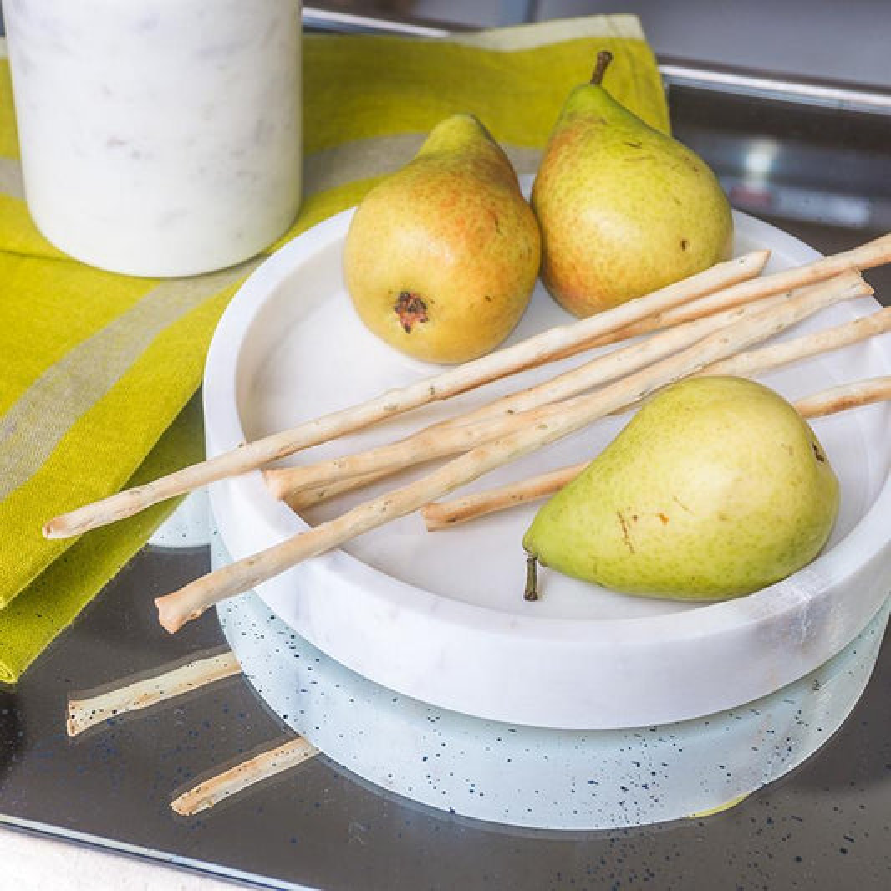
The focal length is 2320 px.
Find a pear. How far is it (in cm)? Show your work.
Position in the image: (694, 497)
Edge pixels: (527, 550), (824, 457)
Size in pixels = sqrt((824 - 527)^2 + (550 - 457)^2) = 311 px
Physical size ≈ 9.3 cm
Distance = focal length * physical size / size in pixels = 2320 * 9.3 / 311 = 69.4 cm
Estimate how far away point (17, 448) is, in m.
0.79
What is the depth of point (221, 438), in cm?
74.6
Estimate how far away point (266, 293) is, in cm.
80.9
